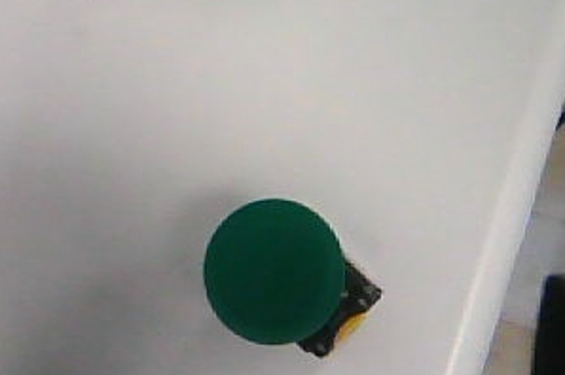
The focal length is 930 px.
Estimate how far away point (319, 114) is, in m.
0.329
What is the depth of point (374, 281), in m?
0.311
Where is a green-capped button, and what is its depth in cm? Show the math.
Pixel: (277, 273)
Edge pixels: (275, 199), (275, 345)
Size in the image = 345 - 199 = 146 px
Actual size ≈ 3.8 cm
Depth = focal length * actual size / size in the image = 930 * 3.8 / 146 = 24.2 cm
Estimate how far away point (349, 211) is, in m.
0.318
